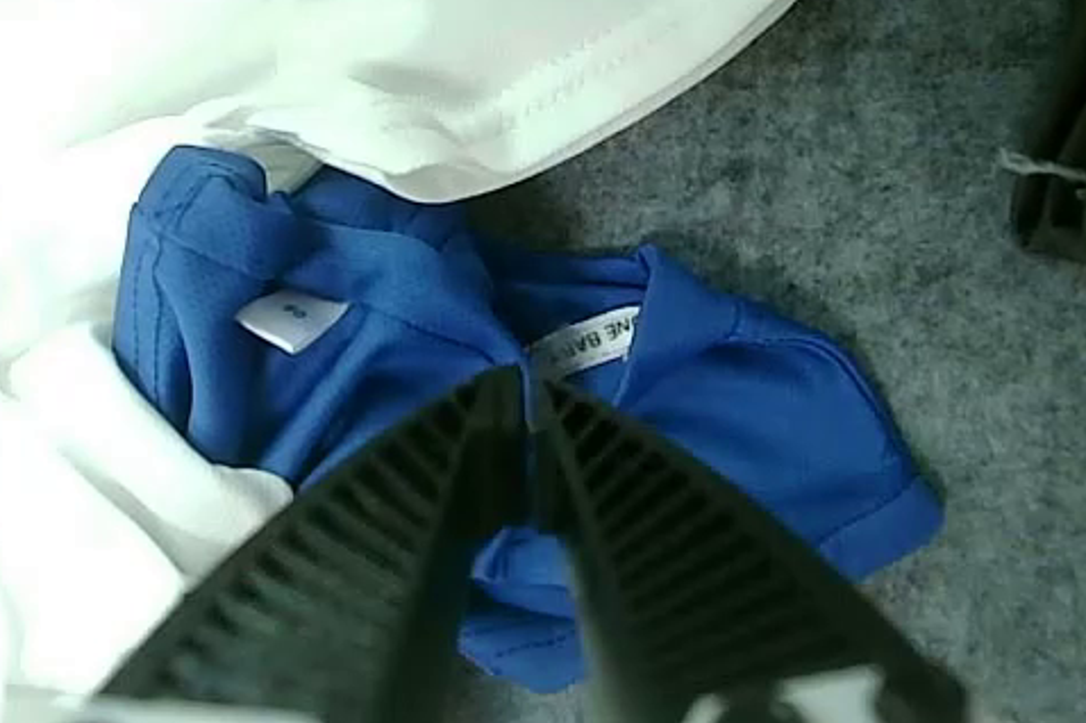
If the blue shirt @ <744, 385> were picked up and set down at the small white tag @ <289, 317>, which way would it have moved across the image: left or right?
left
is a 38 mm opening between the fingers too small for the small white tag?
no
